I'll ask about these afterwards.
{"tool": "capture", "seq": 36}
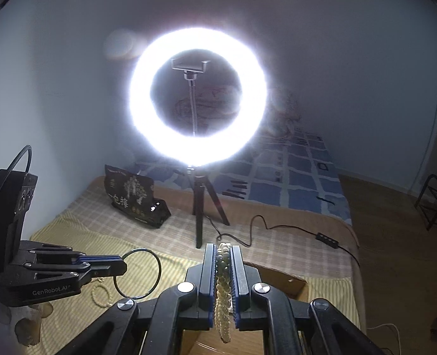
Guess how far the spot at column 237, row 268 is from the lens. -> The spot at column 237, row 268 sits about 0.088 m away.
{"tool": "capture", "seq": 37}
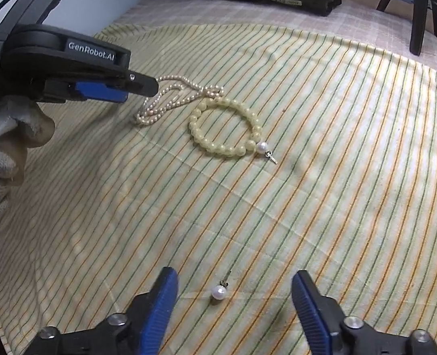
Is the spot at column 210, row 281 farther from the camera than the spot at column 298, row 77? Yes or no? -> no
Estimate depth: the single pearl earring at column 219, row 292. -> 0.129 m.
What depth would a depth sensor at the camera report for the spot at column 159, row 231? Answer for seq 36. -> The depth is 0.499 m.
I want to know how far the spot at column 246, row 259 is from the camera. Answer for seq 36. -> I'd estimate 0.422 m.
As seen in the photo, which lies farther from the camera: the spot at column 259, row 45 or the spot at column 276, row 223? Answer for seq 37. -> The spot at column 259, row 45 is the more distant one.
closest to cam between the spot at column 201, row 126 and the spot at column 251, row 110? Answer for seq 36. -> Should be the spot at column 251, row 110.
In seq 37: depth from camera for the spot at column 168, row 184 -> Maybe 0.181 m.
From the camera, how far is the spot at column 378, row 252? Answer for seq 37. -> Roughly 0.119 m.
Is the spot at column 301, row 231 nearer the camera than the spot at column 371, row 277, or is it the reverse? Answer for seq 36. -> That would be the spot at column 301, row 231.
